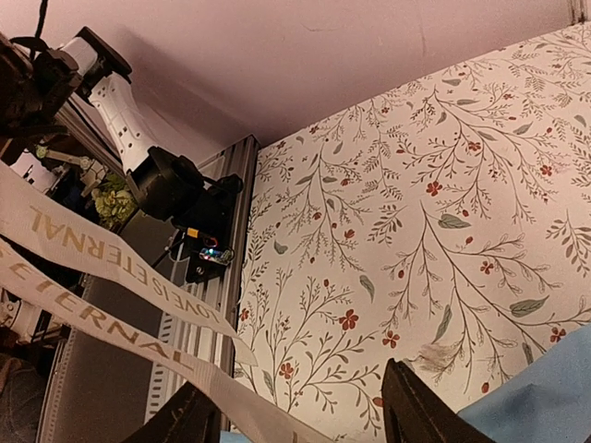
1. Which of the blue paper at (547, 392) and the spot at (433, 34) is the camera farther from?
The spot at (433, 34).
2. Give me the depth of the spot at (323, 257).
33.8cm.
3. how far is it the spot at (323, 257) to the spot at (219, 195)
24.0cm.
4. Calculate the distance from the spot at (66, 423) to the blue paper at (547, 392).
68.6cm.
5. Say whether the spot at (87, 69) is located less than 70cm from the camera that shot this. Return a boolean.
True
